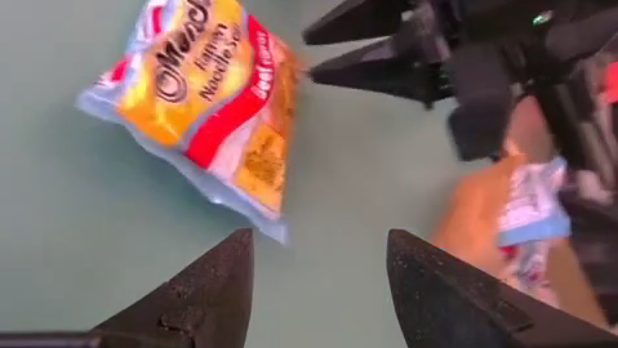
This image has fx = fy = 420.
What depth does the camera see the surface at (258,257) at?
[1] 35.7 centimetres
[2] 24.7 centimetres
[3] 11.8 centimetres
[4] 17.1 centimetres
[2]
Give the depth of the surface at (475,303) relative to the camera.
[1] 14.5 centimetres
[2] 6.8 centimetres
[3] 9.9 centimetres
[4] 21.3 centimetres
[2]
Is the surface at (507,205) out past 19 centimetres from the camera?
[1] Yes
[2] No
[1]
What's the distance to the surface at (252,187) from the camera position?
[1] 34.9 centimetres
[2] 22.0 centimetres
[2]
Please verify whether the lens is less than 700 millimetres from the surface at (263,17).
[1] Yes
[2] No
[1]
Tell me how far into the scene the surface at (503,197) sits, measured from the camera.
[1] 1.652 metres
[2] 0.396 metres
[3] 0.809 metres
[2]
